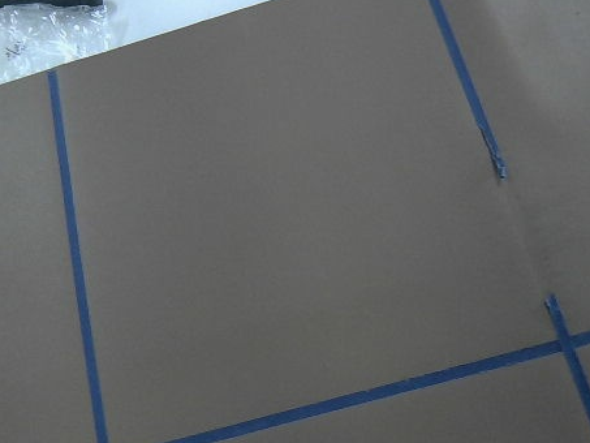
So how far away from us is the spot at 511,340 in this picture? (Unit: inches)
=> Approximately 19.5 in.
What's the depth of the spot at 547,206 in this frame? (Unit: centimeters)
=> Approximately 52.0 cm.
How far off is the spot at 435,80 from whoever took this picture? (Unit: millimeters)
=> Approximately 570 mm.
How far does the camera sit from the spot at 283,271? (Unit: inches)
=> Approximately 21.4 in.
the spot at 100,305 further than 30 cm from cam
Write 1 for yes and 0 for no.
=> 1
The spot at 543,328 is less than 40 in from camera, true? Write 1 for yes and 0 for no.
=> 1
